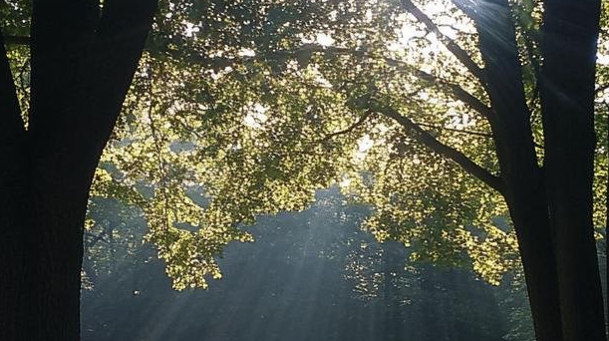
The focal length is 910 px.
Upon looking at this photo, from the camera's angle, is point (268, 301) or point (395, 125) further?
point (268, 301)

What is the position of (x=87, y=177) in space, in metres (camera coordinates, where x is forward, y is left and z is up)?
(9.60, 2.26, -0.09)

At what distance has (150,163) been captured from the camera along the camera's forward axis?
51.2ft

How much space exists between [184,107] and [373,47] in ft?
11.7

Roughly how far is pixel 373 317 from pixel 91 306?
17.2m

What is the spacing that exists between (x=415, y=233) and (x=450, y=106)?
2848mm

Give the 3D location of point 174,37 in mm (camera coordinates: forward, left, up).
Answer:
(12488, 1736, 1774)

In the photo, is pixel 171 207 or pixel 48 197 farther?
pixel 171 207

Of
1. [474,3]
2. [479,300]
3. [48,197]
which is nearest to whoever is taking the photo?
[48,197]

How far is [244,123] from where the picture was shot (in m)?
16.8

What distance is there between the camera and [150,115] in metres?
14.3

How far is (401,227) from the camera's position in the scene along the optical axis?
1925 cm

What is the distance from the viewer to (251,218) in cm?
1866

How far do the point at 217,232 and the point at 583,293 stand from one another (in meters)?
7.99

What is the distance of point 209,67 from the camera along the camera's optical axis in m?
12.8

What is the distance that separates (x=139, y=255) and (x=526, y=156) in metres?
43.1

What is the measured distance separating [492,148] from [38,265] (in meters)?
11.1

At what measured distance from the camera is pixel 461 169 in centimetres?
1826

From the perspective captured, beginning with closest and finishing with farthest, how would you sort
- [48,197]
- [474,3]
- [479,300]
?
[48,197], [474,3], [479,300]

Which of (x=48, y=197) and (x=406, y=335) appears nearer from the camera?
(x=48, y=197)

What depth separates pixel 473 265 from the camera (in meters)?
20.8

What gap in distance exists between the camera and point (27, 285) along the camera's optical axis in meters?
9.15

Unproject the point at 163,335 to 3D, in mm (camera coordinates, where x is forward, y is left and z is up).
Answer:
(55803, 8627, -10163)
